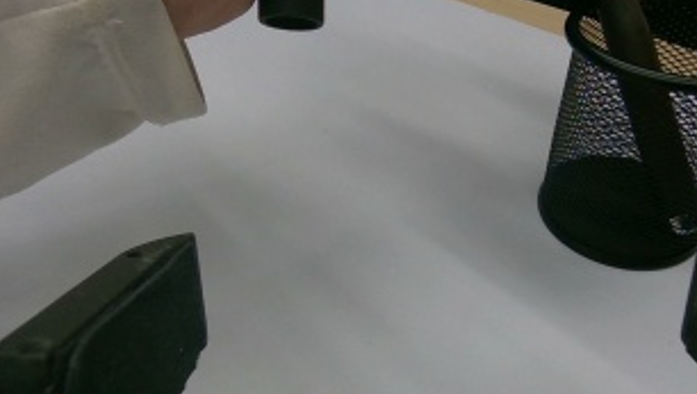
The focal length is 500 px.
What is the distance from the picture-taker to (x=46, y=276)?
254mm

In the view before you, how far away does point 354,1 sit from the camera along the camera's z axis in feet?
1.62

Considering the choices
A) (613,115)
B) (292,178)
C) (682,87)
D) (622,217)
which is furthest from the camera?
(292,178)

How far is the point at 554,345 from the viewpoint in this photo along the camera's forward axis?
7.60 inches

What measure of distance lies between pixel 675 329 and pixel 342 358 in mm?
139

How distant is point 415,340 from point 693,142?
0.432 feet

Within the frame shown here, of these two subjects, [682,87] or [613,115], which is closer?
[682,87]

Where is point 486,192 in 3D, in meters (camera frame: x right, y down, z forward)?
(0.076, -0.002, 0.268)

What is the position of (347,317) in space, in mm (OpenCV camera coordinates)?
(0, 53, 215)

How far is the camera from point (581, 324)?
0.20m

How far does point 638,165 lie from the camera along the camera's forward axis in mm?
187

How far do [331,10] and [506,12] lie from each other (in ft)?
0.56

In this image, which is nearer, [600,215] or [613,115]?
[613,115]

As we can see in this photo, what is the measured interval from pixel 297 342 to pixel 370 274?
4.7cm

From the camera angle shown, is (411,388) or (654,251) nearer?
(411,388)

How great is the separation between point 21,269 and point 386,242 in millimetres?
181

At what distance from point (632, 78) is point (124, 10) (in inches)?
6.67

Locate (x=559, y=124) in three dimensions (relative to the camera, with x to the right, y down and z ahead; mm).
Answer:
(97, -34, 222)

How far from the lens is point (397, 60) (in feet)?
1.30

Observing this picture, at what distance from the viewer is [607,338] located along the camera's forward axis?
0.19m

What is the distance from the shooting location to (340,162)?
30.0 cm

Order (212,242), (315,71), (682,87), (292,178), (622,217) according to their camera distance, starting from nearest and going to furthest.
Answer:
(682,87) → (622,217) → (212,242) → (292,178) → (315,71)

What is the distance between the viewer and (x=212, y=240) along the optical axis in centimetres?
26.1
